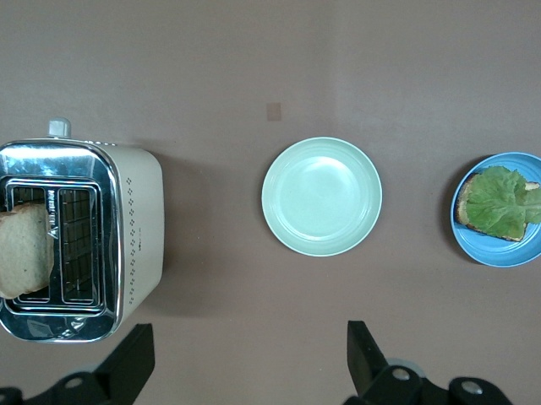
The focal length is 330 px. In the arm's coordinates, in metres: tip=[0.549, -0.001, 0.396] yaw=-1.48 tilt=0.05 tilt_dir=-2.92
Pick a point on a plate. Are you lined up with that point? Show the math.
Plate: at (322, 185)
Where the gripper would land: (265, 211)
Gap right in the image ≈ 0.096 m
Gap up in the image ≈ 0.039 m
Image right, in the arm's axes = (cos(yaw), sin(yaw)) = (cos(-1.48), sin(-1.48)) = (0.091, -0.996)
Image up, in the arm's axes = (-sin(yaw), cos(yaw)) = (0.996, 0.091)
Move = gap right · image right + gap up · image up = 0.096 · (0.091, -0.996) + 0.039 · (0.996, 0.091) = (0.048, -0.092) m
Target = tip + move = (0.549, -0.001) + (0.048, -0.092) = (0.597, -0.093) m
Length of the move = √(0.048² + (-0.092)²) = 0.104 m
Lined up (within 0.02 m)? 0.104 ≥ 0.02, so no
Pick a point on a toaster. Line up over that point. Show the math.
Toaster: at (100, 189)
Where the gripper would land: (265, 211)
Gap right in the image ≈ -0.188 m
Gap up in the image ≈ 0.054 m
Image right, in the arm's axes = (cos(yaw), sin(yaw)) = (cos(-1.48), sin(-1.48)) = (0.091, -0.996)
Image up, in the arm's axes = (-sin(yaw), cos(yaw)) = (0.996, 0.091)
Move = gap right · image right + gap up · image up = -0.188 · (0.091, -0.996) + 0.054 · (0.996, 0.091) = (0.037, 0.192) m
Target = tip + move = (0.549, -0.001) + (0.037, 0.192) = (0.586, 0.191) m
Length of the move = √(0.037² + 0.192²) = 0.196 m
Already lined up (within 0.02 m)? 0.196 ≥ 0.02, so no
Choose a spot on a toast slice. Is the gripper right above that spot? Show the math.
Toast slice: at (27, 253)
Where the gripper would land: (265, 211)
Gap right in the image ≈ -0.276 m
Gap up in the image ≈ -0.018 m
Image right, in the arm's axes = (cos(yaw), sin(yaw)) = (cos(-1.48), sin(-1.48)) = (0.091, -0.996)
Image up, in the arm's axes = (-sin(yaw), cos(yaw)) = (0.996, 0.091)
Move = gap right · image right + gap up · image up = -0.276 · (0.091, -0.996) + (-0.018) · (0.996, 0.091) = (-0.043, 0.273) m
Target = tip + move = (0.549, -0.001) + (-0.043, 0.273) = (0.506, 0.272) m
Length of the move = √((-0.043)² + 0.273²) = 0.276 m
Lined up (within 0.02 m)? 0.276 ≥ 0.02, so no
